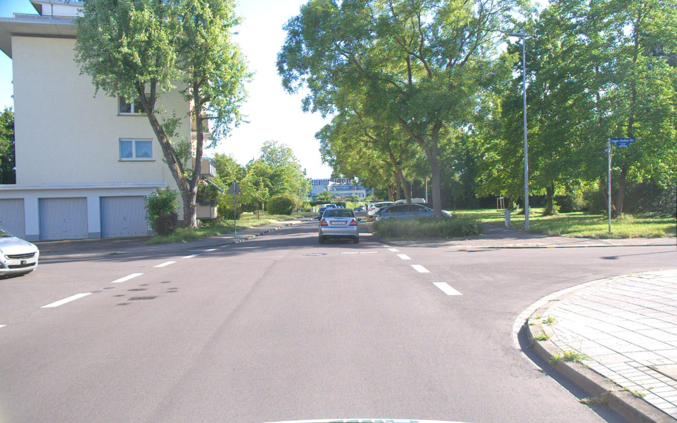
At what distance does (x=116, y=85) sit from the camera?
30348mm

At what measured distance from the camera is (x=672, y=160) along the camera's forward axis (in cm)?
3088

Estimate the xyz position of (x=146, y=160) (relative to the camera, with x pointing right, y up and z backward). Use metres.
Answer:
(-12.72, 2.94, -36.68)

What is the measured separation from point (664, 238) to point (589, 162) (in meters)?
9.94

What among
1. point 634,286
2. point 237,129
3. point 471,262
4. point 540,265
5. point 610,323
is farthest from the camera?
point 237,129

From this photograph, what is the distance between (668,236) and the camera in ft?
65.6

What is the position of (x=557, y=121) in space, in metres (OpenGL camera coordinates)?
(12.01, 4.63, -31.94)

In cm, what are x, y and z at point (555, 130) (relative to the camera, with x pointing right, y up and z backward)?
(1146, 399, -3081)

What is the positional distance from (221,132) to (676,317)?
31.2 metres

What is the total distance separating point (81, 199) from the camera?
30.2m

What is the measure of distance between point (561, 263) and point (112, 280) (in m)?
10.6

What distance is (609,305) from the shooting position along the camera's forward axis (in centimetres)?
814

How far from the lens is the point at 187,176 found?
34362 mm

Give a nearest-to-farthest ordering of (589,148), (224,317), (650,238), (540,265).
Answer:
(224,317)
(540,265)
(650,238)
(589,148)

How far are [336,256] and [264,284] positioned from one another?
20.3 ft

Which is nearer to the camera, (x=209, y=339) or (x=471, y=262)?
(x=209, y=339)

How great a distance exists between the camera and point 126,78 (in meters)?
29.7

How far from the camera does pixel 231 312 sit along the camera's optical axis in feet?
27.9

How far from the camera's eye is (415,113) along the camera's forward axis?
2583 centimetres

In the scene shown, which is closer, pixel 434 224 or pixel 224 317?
pixel 224 317

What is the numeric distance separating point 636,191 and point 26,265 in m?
34.7

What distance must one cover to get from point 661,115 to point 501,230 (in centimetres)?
944

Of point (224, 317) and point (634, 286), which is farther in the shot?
point (634, 286)
